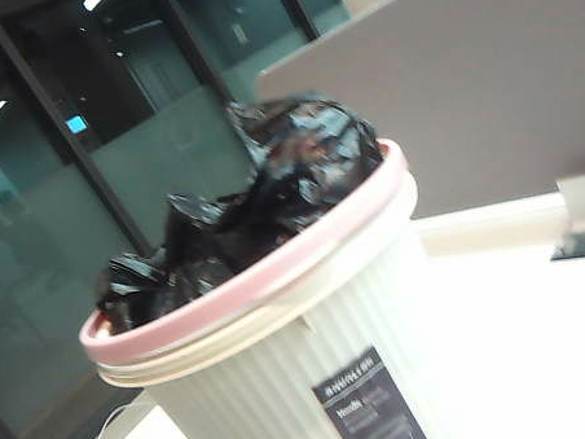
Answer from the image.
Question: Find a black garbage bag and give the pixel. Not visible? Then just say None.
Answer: (267, 191)

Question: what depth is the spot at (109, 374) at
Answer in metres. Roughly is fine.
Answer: 0.3

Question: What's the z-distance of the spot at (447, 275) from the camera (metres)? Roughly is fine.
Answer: 0.8

